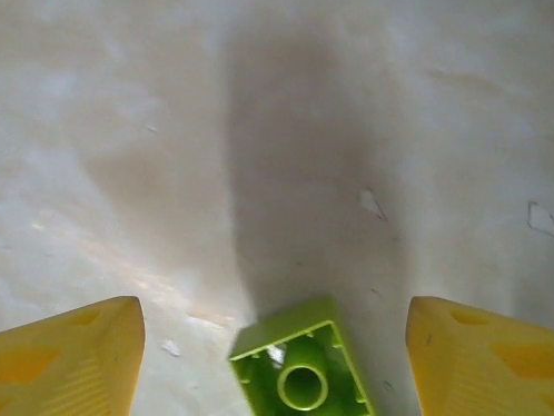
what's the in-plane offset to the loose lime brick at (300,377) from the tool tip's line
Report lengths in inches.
Correction is 0.3 in right and 1.5 in down.
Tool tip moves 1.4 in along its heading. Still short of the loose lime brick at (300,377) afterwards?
No.
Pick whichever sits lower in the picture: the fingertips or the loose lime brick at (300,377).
In the picture, the loose lime brick at (300,377) appears lower than the fingertips.
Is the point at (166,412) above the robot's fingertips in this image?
No.
